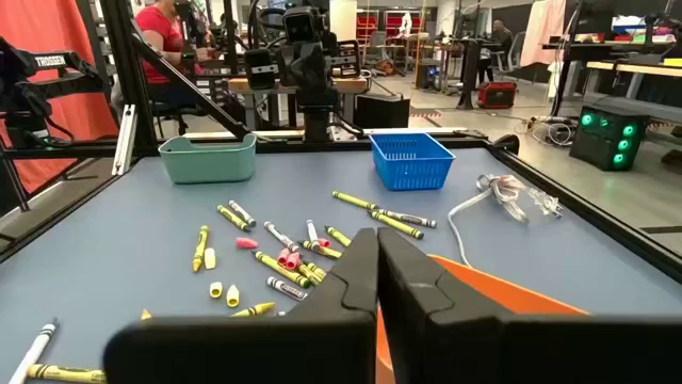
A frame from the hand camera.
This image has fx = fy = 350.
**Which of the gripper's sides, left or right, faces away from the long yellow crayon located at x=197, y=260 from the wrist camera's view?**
right

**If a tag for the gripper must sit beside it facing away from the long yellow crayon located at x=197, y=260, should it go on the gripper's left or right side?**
right

